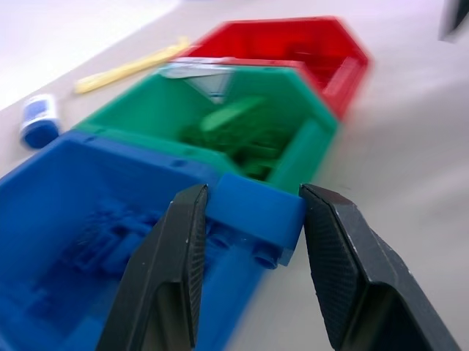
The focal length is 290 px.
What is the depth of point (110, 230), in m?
0.225
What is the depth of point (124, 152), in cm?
19.1
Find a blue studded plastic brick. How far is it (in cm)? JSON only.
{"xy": [66, 245], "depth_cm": 22.1}
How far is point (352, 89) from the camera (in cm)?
27.7
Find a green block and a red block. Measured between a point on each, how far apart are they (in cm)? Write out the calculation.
Green block: at (254, 127), depth: about 25.4 cm
Red block: at (316, 45), depth: about 32.8 cm
Difference in the image plane: about 13.1 cm
Depth difference = 32.8 - 25.4 = 7.4 cm
Distance = sqrt(difference in the image plane^2 + depth difference^2) = sqrt(13.1^2 + 7.4^2) = 15.0 cm
